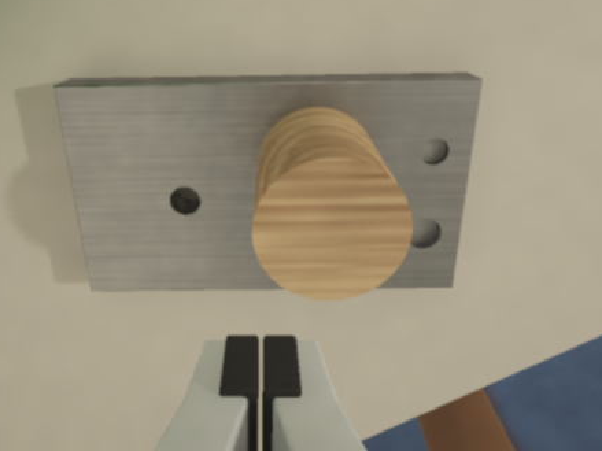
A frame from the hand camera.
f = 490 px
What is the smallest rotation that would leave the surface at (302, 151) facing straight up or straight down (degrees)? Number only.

90

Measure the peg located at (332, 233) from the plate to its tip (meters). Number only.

0.059

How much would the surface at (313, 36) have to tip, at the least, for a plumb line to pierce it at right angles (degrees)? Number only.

0

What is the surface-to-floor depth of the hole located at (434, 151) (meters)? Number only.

0.004

